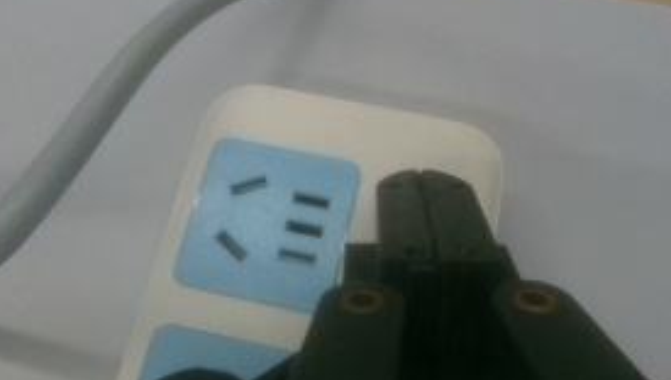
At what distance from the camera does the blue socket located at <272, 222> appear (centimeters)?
Depth: 11.6 cm.
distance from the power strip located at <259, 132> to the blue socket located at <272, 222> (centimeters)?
Roughly 2.2 cm in a straight line.
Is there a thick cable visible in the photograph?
Yes, a thick cable is visible in the photograph.
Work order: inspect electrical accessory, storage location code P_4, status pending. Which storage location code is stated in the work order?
The storage location code stated in the work order is P_4.
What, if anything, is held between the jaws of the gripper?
The gripper's jaws appear to be closed with nothing visible between them.
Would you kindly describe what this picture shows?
The picture shows a dark gripper positioned over a white power strip with blue socket panels, with a thick grey cable lying nearby on a pale surface.
